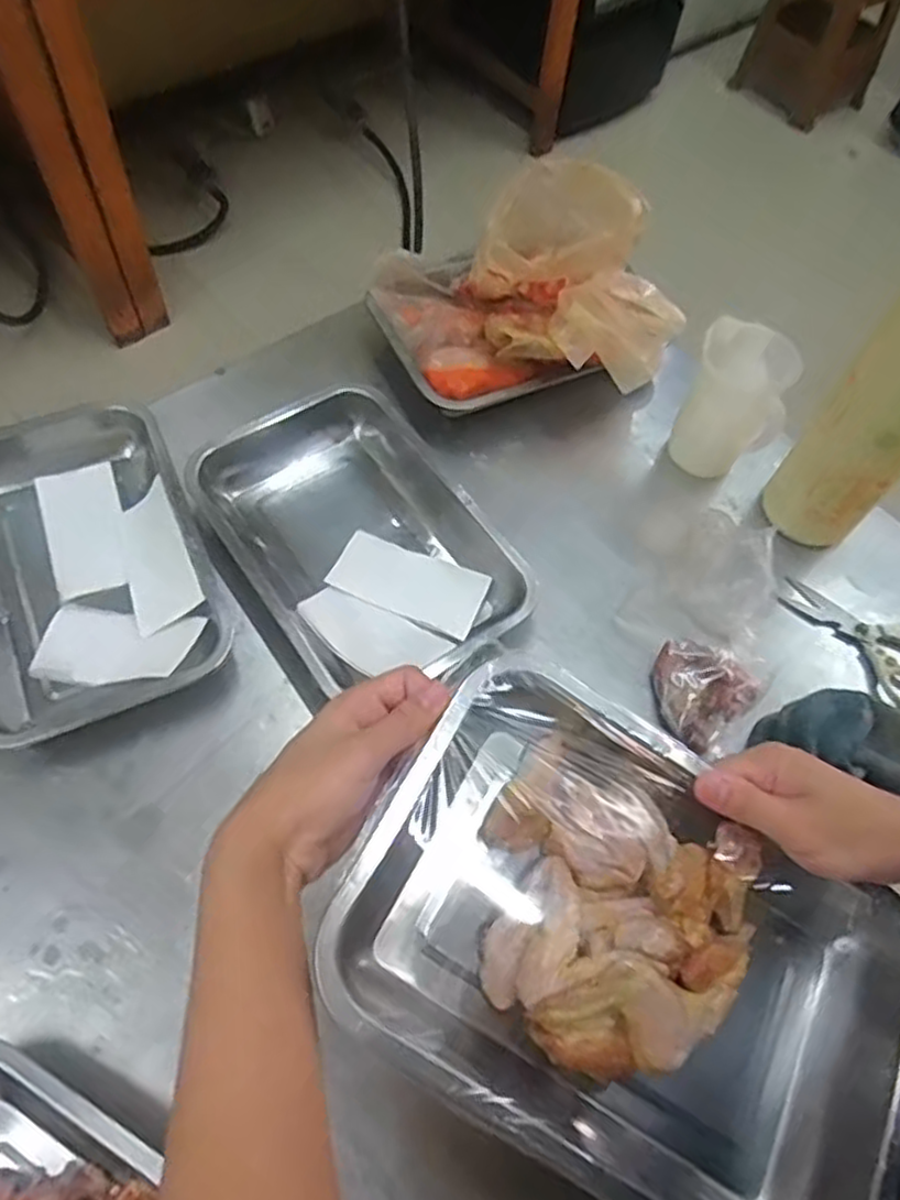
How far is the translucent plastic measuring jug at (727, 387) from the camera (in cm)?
77.5
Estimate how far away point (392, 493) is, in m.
0.692
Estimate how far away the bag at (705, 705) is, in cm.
66.9
